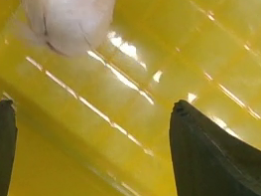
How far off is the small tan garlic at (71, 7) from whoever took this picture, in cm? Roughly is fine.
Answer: The z-distance from the camera to the small tan garlic at (71, 7) is 19 centimetres.
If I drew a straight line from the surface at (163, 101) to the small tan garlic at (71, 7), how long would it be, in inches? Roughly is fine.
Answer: The straight-line distance between the surface at (163, 101) and the small tan garlic at (71, 7) is 3 inches.
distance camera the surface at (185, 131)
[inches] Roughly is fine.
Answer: The estimated depth of the surface at (185, 131) from the camera is 5 inches.
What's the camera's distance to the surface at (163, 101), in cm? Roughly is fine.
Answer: Along the camera's viewing axis, the surface at (163, 101) is 25 centimetres out.
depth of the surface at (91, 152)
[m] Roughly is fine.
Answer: In this image, the depth of the surface at (91, 152) is roughly 0.27 metres.
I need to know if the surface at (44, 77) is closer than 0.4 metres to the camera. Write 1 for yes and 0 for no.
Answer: 1
